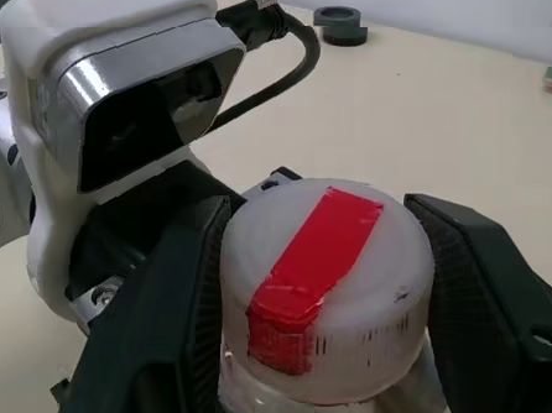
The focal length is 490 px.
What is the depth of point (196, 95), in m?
0.12
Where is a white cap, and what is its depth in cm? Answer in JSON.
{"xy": [362, 344], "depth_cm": 7.9}
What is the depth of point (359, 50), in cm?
63.9
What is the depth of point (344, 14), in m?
0.68
